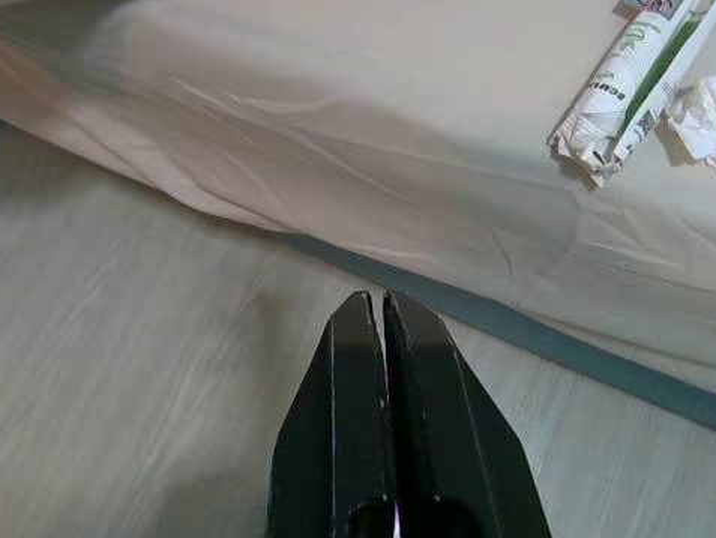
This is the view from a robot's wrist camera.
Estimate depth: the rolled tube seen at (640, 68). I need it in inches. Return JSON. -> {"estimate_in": 10.9}
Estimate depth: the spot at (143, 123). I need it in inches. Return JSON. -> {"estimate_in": 17.5}
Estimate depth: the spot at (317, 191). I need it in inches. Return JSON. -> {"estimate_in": 15.9}
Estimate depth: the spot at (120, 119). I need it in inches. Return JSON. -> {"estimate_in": 18.1}
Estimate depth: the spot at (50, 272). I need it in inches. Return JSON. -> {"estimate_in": 28.8}
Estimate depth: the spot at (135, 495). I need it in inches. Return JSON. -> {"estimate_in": 26.1}
